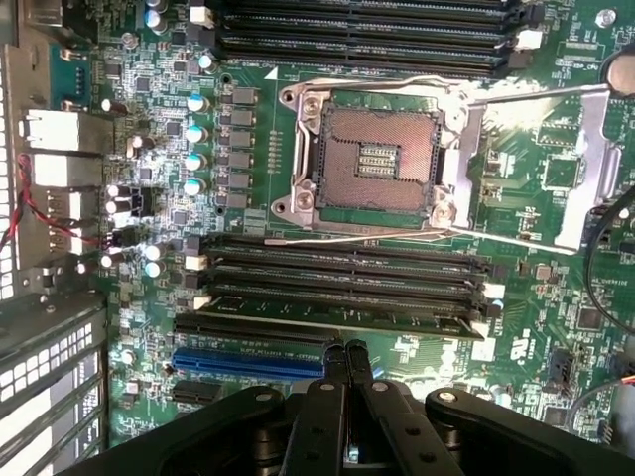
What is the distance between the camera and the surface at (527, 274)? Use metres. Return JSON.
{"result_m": 0.201}
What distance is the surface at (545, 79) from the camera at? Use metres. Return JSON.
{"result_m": 0.185}
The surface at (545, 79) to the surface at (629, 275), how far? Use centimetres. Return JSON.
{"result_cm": 10.8}
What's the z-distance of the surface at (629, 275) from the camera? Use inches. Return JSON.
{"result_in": 7.8}
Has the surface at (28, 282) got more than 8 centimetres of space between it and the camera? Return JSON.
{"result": true}
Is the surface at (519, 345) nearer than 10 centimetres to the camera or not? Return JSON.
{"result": false}
